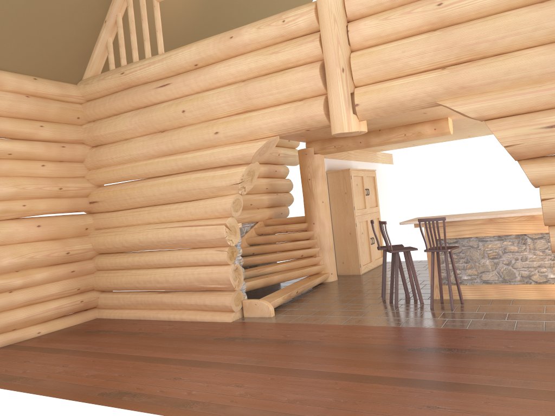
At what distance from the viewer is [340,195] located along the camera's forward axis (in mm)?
10957

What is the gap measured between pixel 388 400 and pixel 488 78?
3.76m

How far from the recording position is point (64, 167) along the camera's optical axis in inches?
341

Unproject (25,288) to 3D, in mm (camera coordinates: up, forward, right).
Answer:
(-1332, 7899, -4137)

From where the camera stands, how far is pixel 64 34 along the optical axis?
829 centimetres

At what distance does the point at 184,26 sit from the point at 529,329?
857 centimetres

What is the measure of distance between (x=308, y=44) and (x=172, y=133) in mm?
2712

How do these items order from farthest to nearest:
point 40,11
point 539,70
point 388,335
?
point 40,11 > point 388,335 > point 539,70

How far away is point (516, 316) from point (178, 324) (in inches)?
194

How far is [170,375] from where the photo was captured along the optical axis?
207 inches

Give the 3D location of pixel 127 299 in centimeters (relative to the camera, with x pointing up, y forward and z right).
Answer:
(-165, 865, -270)

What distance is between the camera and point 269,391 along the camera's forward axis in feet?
14.7

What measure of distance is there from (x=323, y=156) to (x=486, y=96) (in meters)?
5.16

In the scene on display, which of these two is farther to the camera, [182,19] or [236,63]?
[182,19]

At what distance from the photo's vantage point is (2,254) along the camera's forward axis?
752 centimetres

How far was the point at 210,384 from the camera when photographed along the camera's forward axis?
15.8ft

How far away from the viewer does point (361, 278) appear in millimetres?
10267

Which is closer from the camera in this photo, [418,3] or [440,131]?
[418,3]

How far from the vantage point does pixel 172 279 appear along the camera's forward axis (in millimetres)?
8030

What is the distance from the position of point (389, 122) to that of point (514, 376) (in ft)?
18.0

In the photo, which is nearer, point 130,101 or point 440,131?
point 130,101

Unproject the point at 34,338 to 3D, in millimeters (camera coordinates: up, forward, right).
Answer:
(-2118, 7777, -3933)

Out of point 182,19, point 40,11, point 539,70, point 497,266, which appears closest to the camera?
point 539,70
